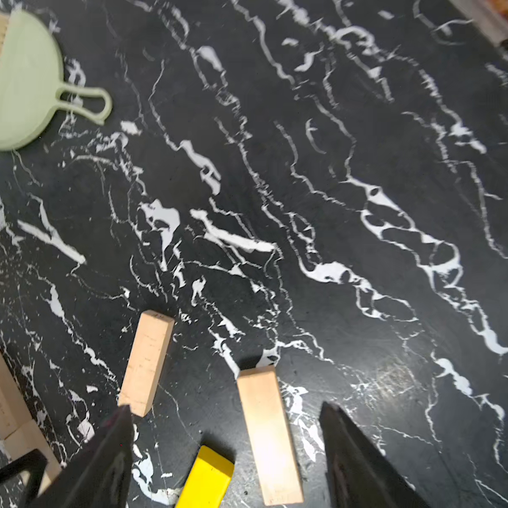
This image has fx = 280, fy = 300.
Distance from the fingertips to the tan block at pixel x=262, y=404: 12.8 cm.
